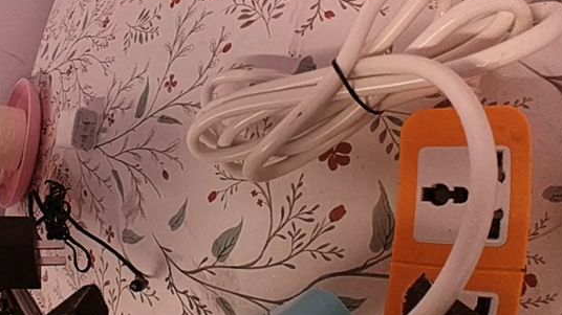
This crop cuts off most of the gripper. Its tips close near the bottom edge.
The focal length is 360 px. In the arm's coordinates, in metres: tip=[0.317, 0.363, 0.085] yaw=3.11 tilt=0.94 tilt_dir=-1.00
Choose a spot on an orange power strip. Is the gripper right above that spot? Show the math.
Orange power strip: pixel (497, 277)
Going straight down, the gripper lands at: (358, 272)
Offset right in the picture ≈ 0.064 m
Offset up in the picture ≈ -0.001 m
Picture right, in the arm's axes = (cos(yaw), sin(yaw)) = (cos(3.11), sin(3.11)) = (-1.000, 0.032)
Picture up, in the arm's axes = (-sin(yaw), cos(yaw)) = (-0.032, -1.000)
Move = offset right × picture right + offset up × picture up = 0.064 × (-1.000, 0.032) + (-0.001) × (-0.032, -1.000) = (-0.064, 0.003) m
Goal = tip + move = (0.317, 0.363) + (-0.064, 0.003) = (0.253, 0.366) m
Distance to move = √((-0.064)² + 0.003²) = 0.064 m
Lined up (within 0.02 m)? 0.064 ≥ 0.02, so no
